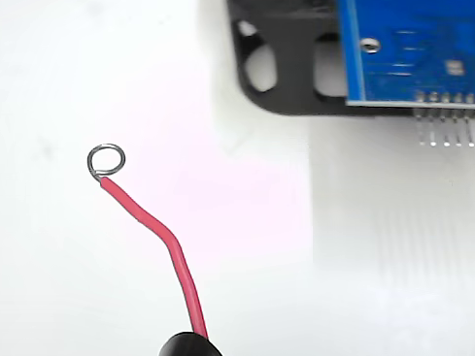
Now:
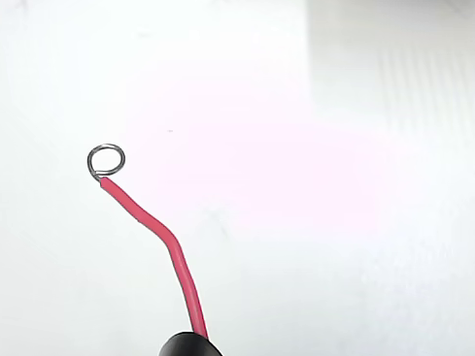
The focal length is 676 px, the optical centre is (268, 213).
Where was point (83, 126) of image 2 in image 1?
[103, 276]
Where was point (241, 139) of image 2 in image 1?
[246, 292]
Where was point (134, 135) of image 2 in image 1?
[151, 287]
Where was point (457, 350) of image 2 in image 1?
out of view
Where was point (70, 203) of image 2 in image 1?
[97, 349]
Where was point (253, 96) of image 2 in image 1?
[256, 250]
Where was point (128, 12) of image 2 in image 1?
[139, 158]
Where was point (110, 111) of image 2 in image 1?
[127, 262]
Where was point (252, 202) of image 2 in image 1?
[257, 351]
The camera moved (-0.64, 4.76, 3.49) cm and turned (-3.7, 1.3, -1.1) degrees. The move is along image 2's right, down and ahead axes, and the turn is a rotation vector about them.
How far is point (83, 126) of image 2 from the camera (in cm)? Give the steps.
Match in image 1: (103, 276)
Lens distortion: too large to triangulate
Depth by eye ≈ 28.7 cm
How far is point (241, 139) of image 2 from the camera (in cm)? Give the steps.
Match in image 1: (246, 292)
Lens distortion: small
Without the rotation = (246, 292) rotated by (3.7, -1.3, 1.1) degrees = (230, 247)
Parallax in y = 247 − 139 = 108 px
Pixels from centre = 247 − 213 = 34 px
Depth = (focal length × move down − pixels from centre × move ahead) ÷ parallax = (676 × 4.76 − 34 × 3.49) ÷ 108 = (3217.76 − 118.66) ÷ 108 = 3099.1 ÷ 108 = 28.7 cm
